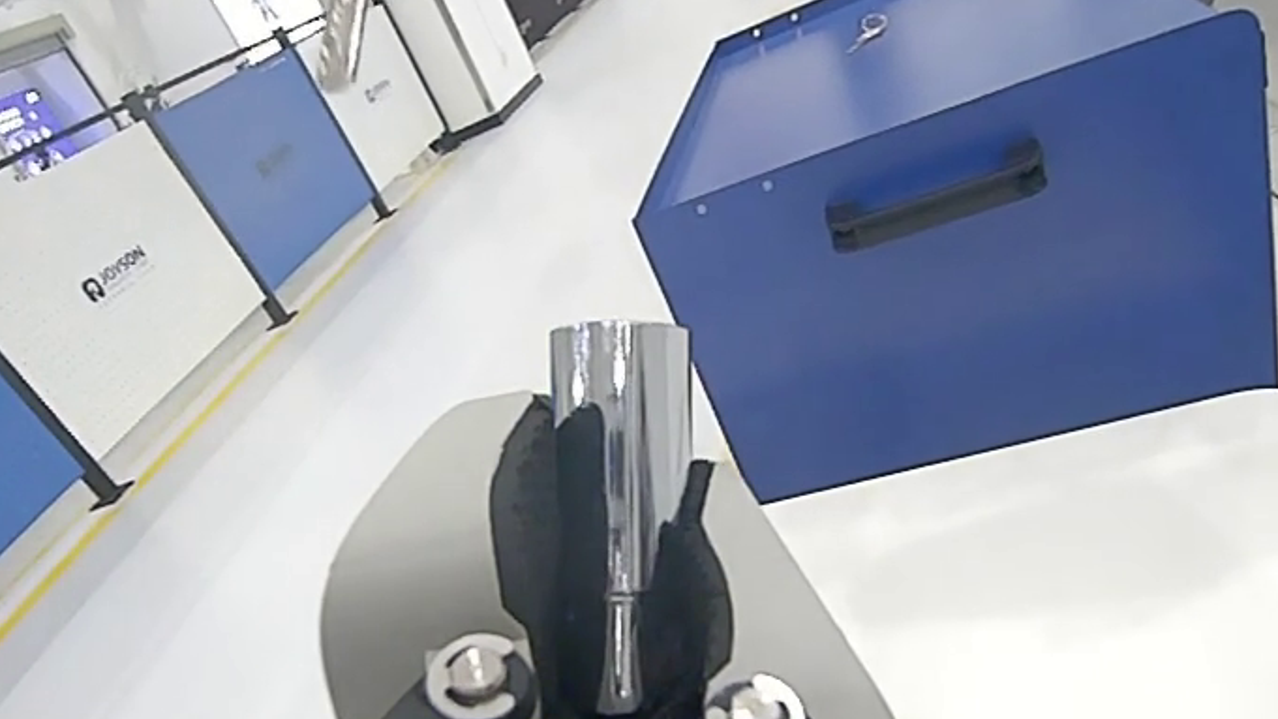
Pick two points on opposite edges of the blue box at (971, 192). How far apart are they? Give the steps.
True size ≈ 40.8 cm
Endpoints: (653, 267), (1266, 124)
Apparent size = √((1266 − 653)² + (267 − 124)²) = 629 px
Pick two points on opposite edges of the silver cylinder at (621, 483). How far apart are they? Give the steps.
True size ≈ 5.0 cm
Endpoints: (621, 321), (621, 712)
Apparent size = 712 − 321 = 391 px
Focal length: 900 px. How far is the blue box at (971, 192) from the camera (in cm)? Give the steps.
Distance from the camera = focal length × true size ÷ apparent size = 900 × 40.8 ÷ 629 = 58.4 cm
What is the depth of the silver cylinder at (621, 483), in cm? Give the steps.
Distance from the camera = focal length × true size ÷ apparent size = 900 × 5.0 ÷ 391 = 11.5 cm
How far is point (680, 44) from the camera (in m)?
5.76
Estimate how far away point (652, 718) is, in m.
0.11
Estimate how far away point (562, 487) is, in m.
0.12
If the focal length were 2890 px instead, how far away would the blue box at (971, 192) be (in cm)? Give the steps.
Distance from the camera = focal length × true size ÷ apparent size = 2890 × 40.8 ÷ 629 = 187.5 cm
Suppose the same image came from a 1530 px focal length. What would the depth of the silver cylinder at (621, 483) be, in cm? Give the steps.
Distance from the camera = focal length × true size ÷ apparent size = 1530 × 5.0 ÷ 391 = 19.6 cm
